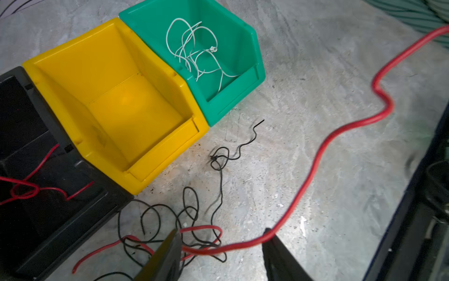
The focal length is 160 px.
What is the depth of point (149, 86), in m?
0.263
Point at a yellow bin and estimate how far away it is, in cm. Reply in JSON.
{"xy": [120, 101], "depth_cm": 25.2}
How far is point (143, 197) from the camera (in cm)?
20.9
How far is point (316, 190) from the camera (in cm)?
22.3
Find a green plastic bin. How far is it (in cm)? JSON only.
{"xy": [148, 18], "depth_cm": 22.9}
